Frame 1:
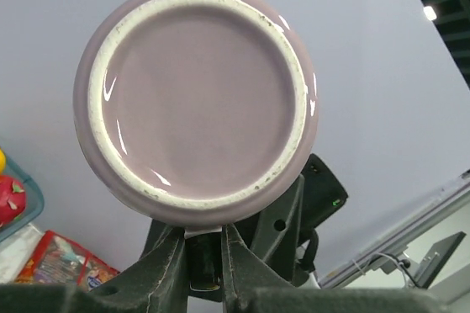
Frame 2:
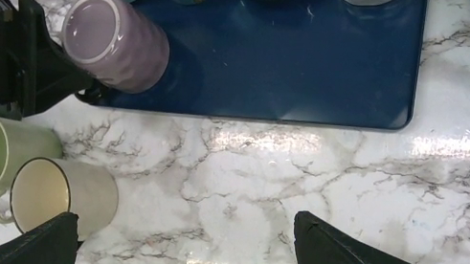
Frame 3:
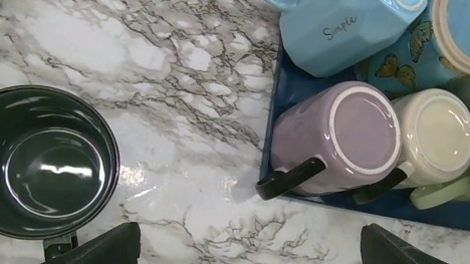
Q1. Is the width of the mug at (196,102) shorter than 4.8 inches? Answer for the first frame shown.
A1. yep

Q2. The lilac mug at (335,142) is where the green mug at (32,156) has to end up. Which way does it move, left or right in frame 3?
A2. right

